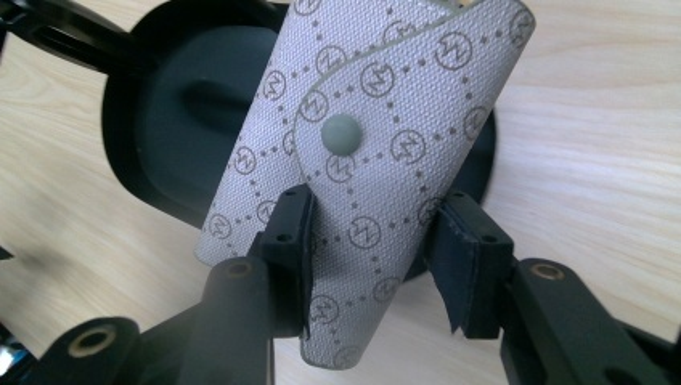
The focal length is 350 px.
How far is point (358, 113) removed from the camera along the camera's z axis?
89mm

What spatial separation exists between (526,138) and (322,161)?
0.136 m

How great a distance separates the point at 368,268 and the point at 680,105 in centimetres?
17.0

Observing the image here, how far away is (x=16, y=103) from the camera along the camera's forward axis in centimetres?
38.5

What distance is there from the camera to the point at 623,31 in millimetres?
168

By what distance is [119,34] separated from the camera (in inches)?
9.52

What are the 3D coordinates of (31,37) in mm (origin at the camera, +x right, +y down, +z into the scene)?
(-177, -89, 199)

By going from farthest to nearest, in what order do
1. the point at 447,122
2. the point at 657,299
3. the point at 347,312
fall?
the point at 657,299
the point at 347,312
the point at 447,122

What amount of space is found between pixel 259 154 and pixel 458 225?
6.3 centimetres

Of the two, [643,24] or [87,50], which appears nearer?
[643,24]

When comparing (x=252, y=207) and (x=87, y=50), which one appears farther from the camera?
(x=87, y=50)

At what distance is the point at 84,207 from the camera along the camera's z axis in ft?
1.065

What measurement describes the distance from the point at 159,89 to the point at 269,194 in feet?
0.782

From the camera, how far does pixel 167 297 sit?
0.904 feet

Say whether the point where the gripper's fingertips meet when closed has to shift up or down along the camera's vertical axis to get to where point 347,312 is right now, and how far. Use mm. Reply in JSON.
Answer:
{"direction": "down", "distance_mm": 30}

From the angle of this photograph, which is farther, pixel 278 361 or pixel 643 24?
pixel 278 361

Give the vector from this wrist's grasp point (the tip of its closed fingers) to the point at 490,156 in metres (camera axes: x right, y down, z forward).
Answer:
(0.072, -0.026, 0.075)

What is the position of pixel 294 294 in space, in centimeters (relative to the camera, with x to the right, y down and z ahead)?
(-1.0, 2.2, 7.6)

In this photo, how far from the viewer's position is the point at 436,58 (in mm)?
81

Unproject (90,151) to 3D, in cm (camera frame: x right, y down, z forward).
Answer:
(-23.5, -3.8, 32.7)

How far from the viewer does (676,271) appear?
156 millimetres

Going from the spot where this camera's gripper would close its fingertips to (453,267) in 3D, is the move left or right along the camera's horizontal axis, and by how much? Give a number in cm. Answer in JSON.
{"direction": "right", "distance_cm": 1.8}

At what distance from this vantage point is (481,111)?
84 millimetres

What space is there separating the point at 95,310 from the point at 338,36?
34.1 cm

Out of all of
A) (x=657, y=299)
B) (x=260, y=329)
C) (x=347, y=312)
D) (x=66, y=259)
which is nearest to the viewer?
(x=260, y=329)

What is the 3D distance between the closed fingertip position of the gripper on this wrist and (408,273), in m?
0.100

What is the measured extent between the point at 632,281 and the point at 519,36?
149mm
